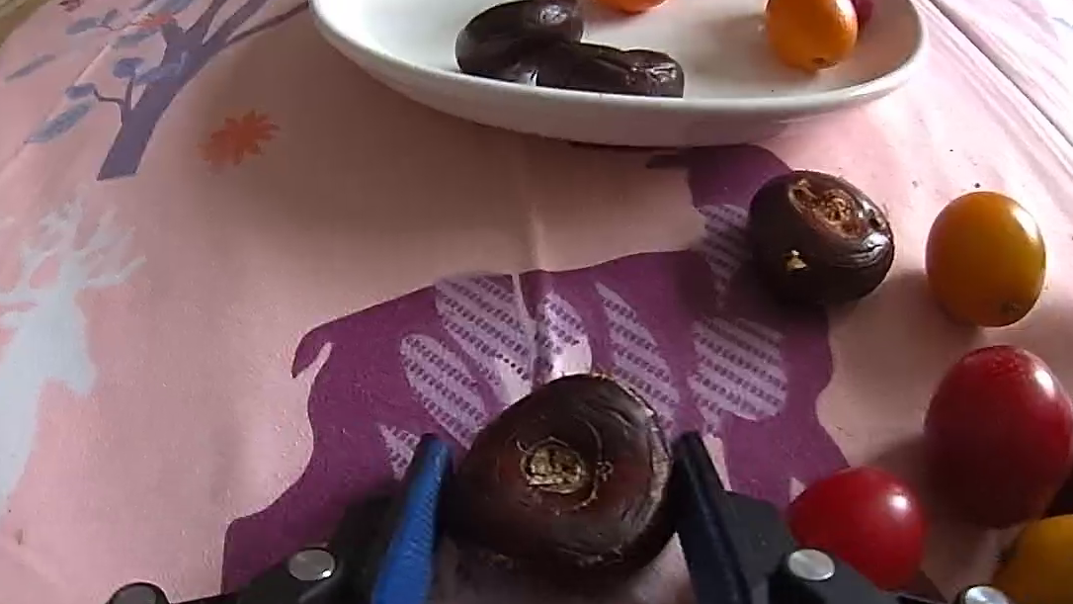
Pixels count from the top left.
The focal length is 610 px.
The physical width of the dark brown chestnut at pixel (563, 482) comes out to 3.8 centimetres.
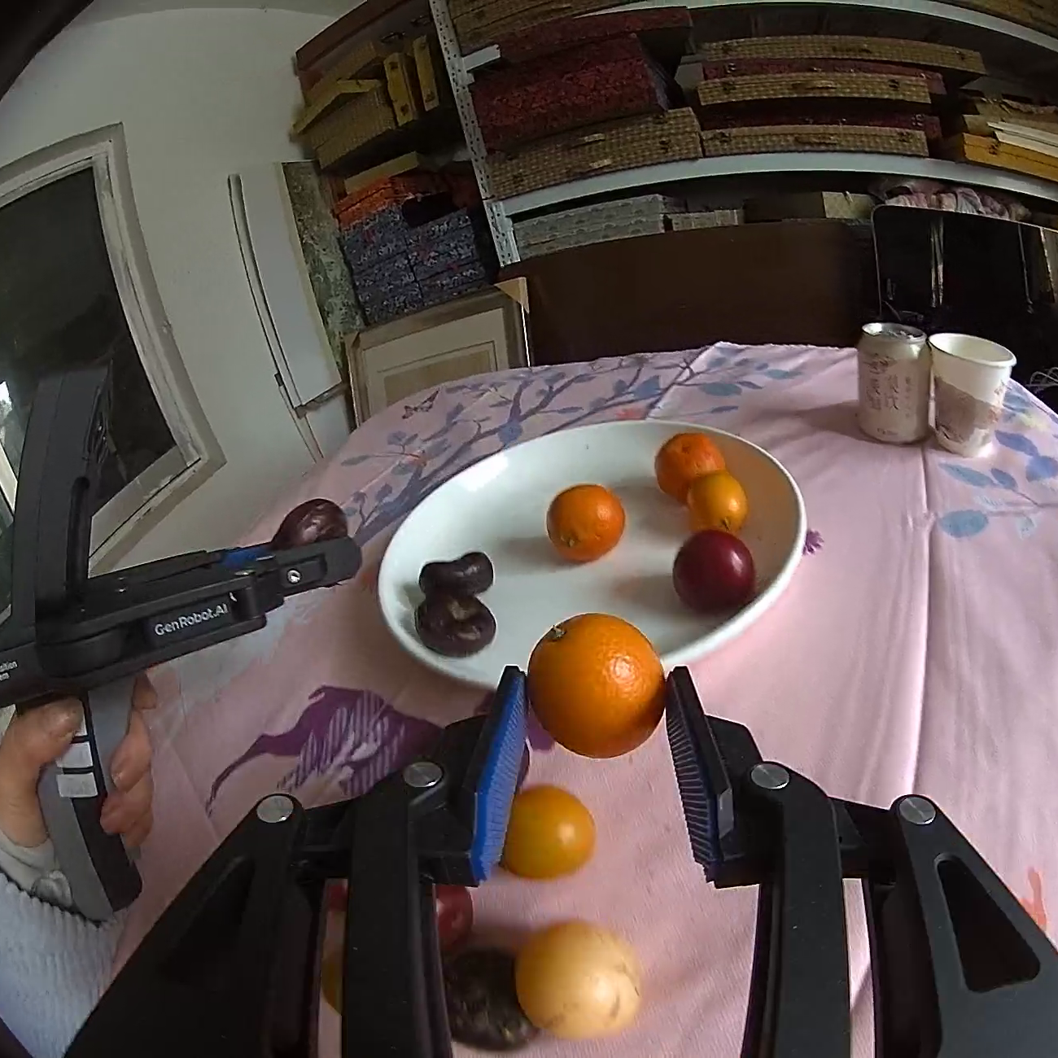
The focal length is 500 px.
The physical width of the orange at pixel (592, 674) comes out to 3.3 centimetres.
